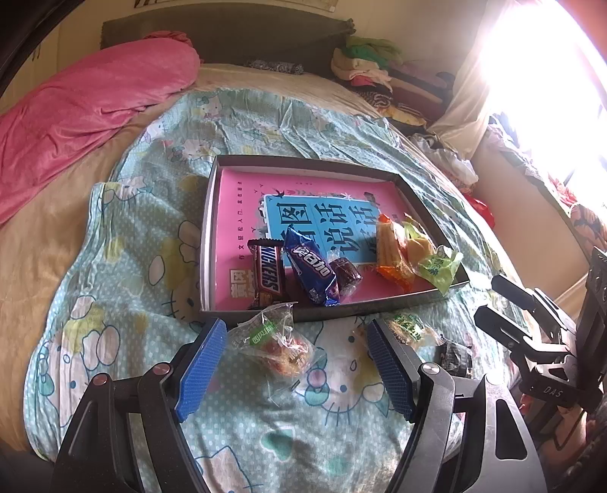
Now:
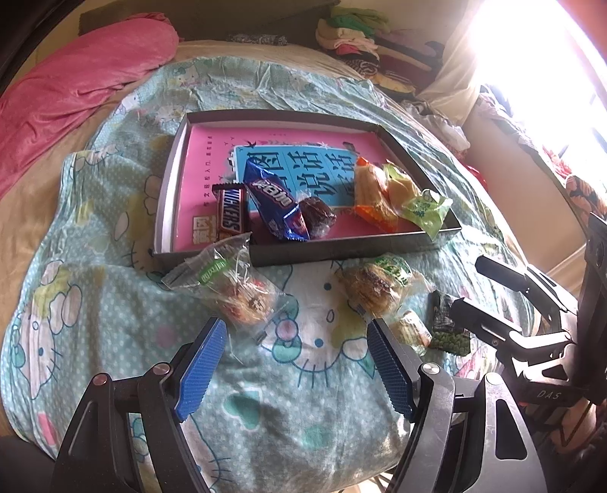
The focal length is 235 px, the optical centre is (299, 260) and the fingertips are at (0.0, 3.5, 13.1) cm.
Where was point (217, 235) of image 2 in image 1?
[256, 293]
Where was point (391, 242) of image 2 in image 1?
[408, 299]
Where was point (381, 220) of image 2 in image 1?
[400, 278]
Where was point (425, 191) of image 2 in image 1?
[439, 248]
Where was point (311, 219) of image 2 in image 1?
[341, 280]
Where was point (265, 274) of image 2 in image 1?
[300, 330]
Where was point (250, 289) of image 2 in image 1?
[295, 350]
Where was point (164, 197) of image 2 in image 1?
[204, 251]
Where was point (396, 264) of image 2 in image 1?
[412, 321]
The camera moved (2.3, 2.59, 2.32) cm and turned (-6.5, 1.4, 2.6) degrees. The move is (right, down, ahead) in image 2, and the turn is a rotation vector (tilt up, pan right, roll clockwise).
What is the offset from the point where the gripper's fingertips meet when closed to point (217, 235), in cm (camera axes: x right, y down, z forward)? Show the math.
Match in image 1: (256, 293)
Lens distortion: too large to triangulate
Depth ≈ 16.5 cm
Right of the camera ≈ -6.0 cm
Down from the camera ≈ -1.8 cm
From the fingertips = (right, down, depth) - fingertips = (-6.0, -1.8, 16.5) - (0.0, 3.5, 13.1) = (-6.0, -5.3, 3.4) cm
If I closed now, would that point be between the fingertips? no
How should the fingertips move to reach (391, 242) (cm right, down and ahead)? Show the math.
Match in image 1: (408, 299)
Lens distortion: too large to triangulate
Depth ≈ 19.6 cm
Right of the camera ≈ 8.2 cm
Down from the camera ≈ -1.5 cm
From the fingertips = (right, down, depth) - fingertips = (8.2, -1.5, 19.6) - (0.0, 3.5, 13.1) = (8.2, -5.0, 6.5) cm
If I closed now, would that point be between the fingertips? no
